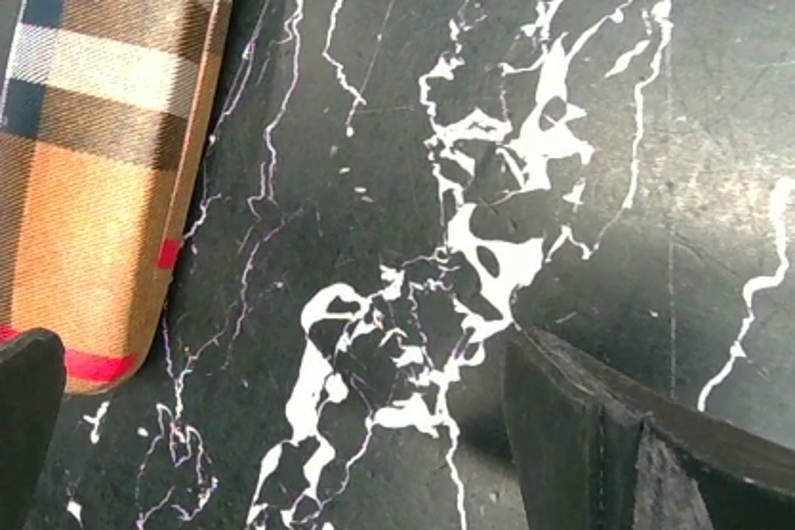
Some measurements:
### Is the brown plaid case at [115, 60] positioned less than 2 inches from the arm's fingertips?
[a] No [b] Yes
a

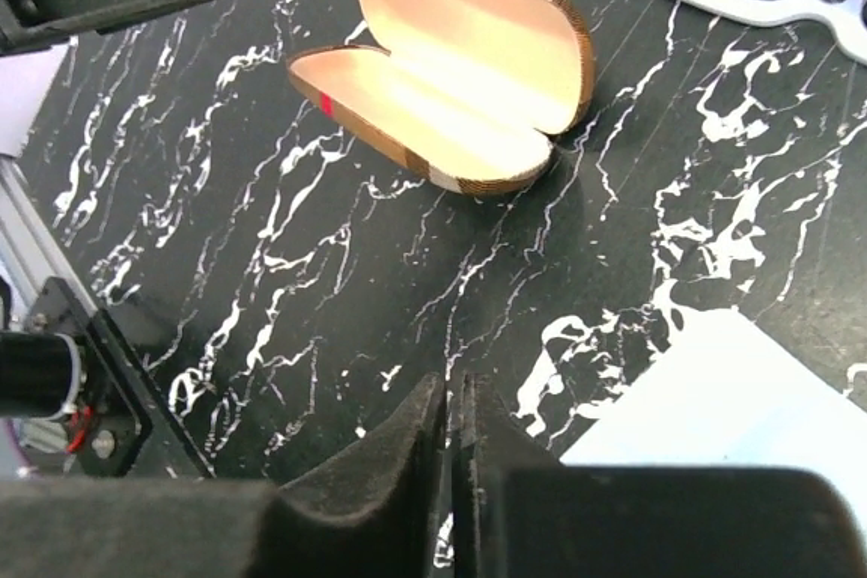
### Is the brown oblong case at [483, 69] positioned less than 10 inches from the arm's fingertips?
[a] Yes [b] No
a

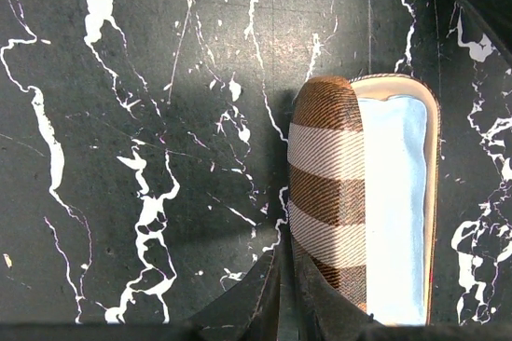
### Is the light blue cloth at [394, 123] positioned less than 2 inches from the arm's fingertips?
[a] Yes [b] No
b

